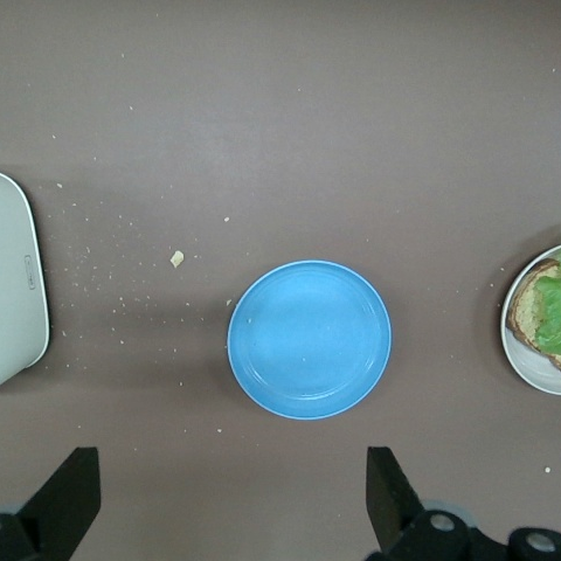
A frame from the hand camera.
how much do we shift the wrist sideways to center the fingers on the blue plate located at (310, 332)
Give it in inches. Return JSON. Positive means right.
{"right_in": 2.7}
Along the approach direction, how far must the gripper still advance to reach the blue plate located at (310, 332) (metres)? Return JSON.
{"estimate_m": 0.398}
